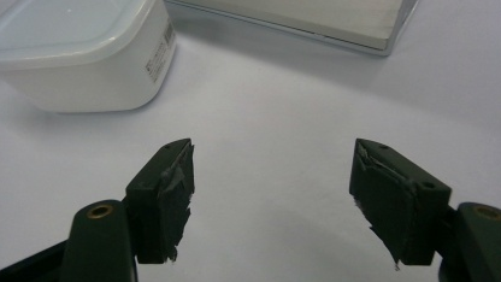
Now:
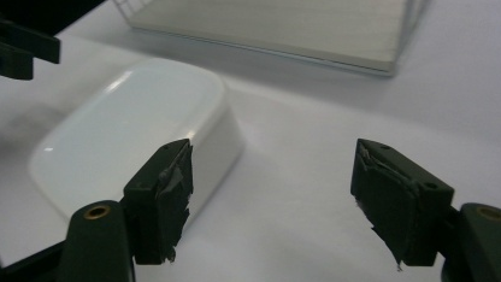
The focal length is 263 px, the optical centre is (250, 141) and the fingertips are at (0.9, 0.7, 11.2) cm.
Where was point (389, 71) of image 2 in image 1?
[383, 50]
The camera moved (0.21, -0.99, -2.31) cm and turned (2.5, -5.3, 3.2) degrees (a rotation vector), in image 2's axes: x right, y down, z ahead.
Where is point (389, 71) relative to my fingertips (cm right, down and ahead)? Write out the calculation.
Match in image 1: (383, 50)
Lens distortion: small
Without the rotation = (383, 50) rotated by (-2.5, 5.3, -3.2) degrees = (407, 50)
Shift in y = 50 - 71 = -21 px
Pixels from centre = 50 - 141 = -91 px
Depth = (focal length * move down - pixels from centre * move ahead) / shift = (263 * (-0.99) - (-91) * (-2.31)) / (-21) = (-260.37 - 210.21) / (-21) = -470.58 / (-21) = 22.4 cm
Right of the camera ~ 12.0 cm
Down from the camera ~ -6.0 cm
Offset = (right, down, depth) - fingertips = (12.0, -6.0, 22.4) - (0.9, 0.7, 11.2) = (11.1, -6.7, 11.2) cm
Between the fingers? no
